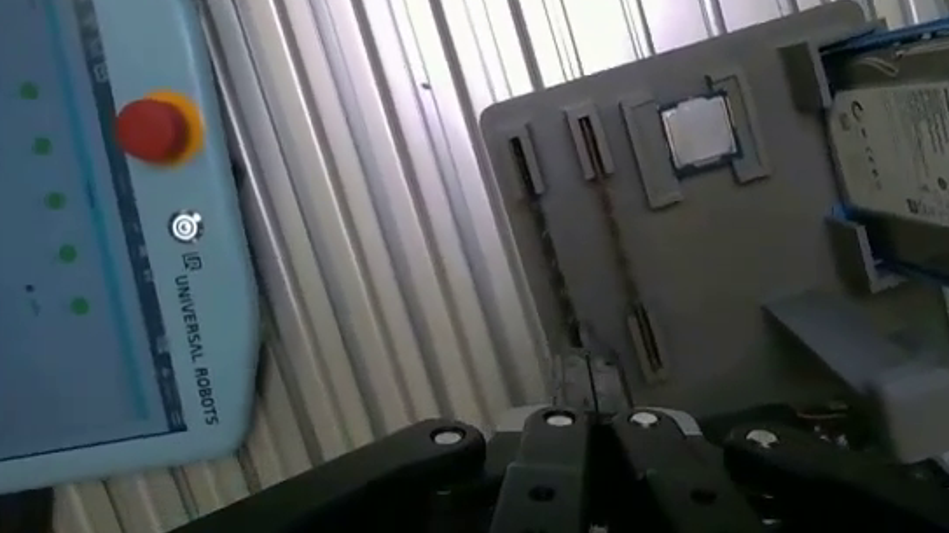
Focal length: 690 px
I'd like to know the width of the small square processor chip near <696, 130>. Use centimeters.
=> 3.4 cm
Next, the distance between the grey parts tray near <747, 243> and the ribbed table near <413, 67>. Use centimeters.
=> 20.0 cm
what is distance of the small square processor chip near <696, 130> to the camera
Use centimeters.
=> 34.9 cm
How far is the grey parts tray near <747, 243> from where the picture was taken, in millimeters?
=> 365 mm
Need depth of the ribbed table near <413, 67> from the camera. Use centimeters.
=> 36.7 cm
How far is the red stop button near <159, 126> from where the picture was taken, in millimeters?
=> 319 mm
